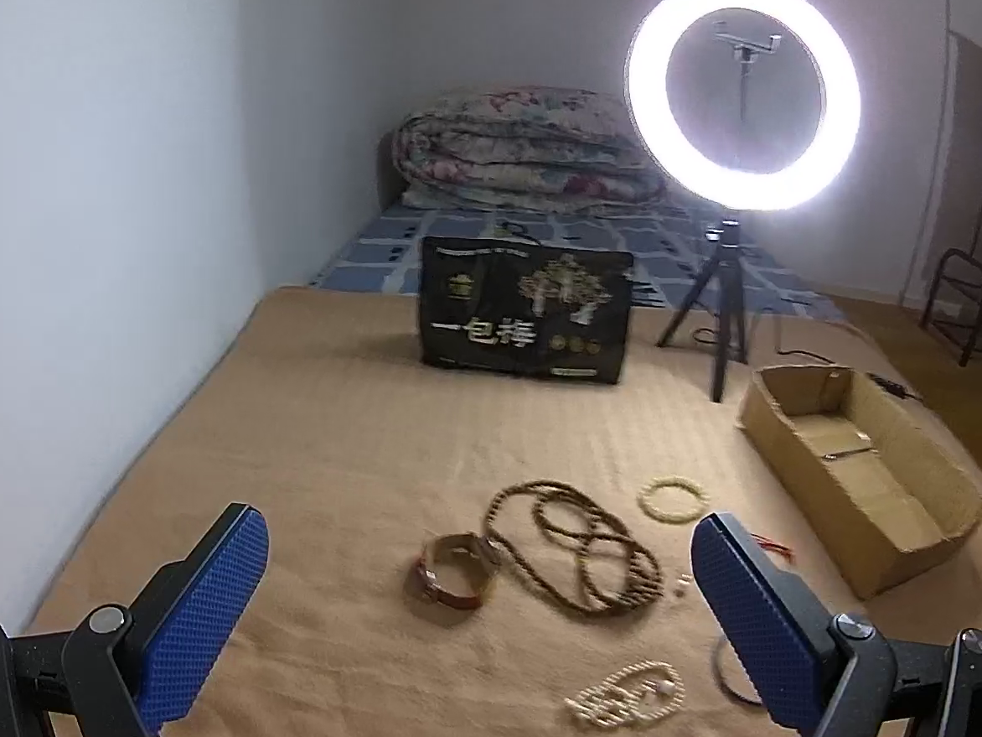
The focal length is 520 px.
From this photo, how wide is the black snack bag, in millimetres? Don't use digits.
one hundred forty-four millimetres
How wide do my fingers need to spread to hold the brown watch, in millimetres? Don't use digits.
fifty-two millimetres
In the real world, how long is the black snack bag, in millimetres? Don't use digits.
two hundred thirty millimetres
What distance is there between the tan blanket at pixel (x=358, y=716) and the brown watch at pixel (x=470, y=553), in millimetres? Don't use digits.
one hundred forty-eight millimetres
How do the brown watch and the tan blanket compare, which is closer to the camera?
the tan blanket
